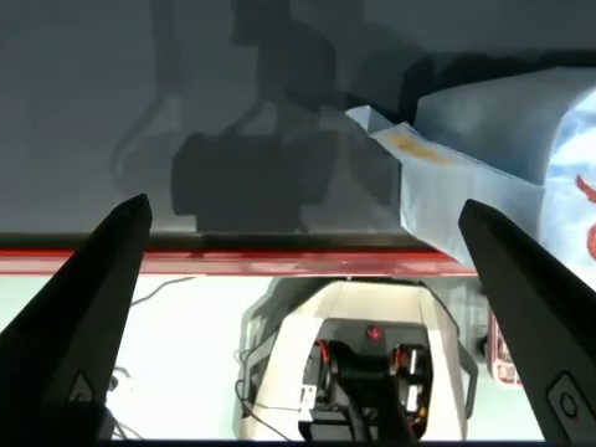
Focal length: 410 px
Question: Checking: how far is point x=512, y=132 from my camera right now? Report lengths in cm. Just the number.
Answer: 12.9

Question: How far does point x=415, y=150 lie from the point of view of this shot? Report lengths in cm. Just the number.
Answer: 16.9

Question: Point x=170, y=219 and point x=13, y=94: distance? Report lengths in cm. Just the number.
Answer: 9.6

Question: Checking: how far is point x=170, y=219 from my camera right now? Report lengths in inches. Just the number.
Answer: 8.0

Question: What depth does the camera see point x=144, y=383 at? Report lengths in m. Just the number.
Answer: 1.107

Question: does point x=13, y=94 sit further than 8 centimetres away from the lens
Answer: Yes.

